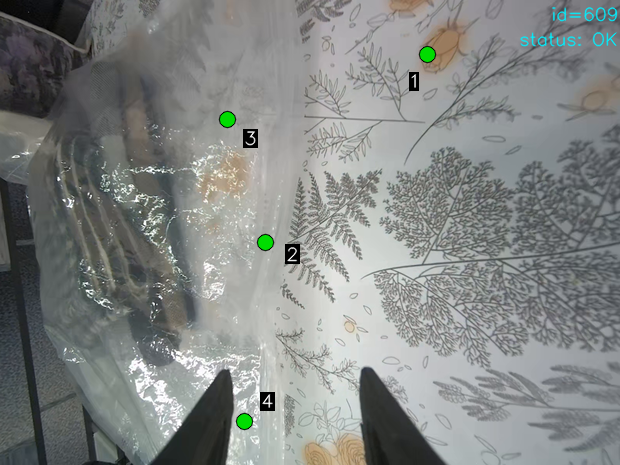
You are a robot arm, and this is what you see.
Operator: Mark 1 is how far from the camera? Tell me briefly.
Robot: Maybe 14.7 cm.
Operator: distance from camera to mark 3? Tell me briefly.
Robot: 24.1 cm.
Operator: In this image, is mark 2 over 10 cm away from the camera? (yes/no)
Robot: yes
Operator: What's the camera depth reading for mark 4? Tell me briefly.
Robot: The depth is 24.9 cm.
